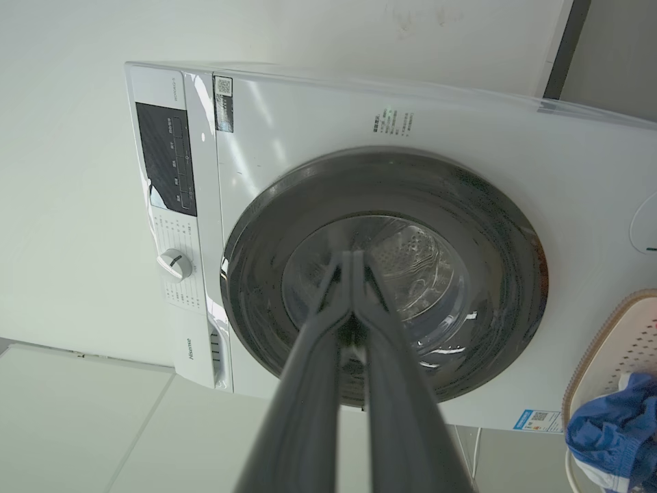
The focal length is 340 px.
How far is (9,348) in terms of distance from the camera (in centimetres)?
168.9

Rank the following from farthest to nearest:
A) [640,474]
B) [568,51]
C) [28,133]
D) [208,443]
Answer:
[208,443] > [28,133] > [568,51] > [640,474]

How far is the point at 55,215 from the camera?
4.180ft

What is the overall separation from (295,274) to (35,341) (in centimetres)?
179.2

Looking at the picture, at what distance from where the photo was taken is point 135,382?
1556 mm

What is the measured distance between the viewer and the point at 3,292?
1511 millimetres

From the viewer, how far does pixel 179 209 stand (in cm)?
52.6

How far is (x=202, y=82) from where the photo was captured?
422mm

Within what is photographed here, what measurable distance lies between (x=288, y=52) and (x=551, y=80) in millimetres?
727

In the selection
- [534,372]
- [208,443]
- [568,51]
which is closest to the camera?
[534,372]

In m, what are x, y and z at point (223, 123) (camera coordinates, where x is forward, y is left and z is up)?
(0.442, 0.136, 0.160)

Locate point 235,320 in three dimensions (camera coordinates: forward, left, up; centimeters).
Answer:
(55.6, 15.1, -12.0)

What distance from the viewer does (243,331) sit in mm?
570

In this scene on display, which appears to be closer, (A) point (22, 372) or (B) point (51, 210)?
(B) point (51, 210)

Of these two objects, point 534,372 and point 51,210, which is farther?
point 51,210

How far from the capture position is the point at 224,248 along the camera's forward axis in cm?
49.6

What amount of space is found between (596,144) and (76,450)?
1796 millimetres

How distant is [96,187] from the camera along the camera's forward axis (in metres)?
1.20

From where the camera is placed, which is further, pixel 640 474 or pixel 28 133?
pixel 28 133

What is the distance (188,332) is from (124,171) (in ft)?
2.56

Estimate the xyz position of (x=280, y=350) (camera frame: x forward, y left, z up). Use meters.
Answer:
(0.592, 0.083, -0.181)

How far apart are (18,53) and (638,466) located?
5.595 feet

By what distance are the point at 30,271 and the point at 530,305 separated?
1.81 metres
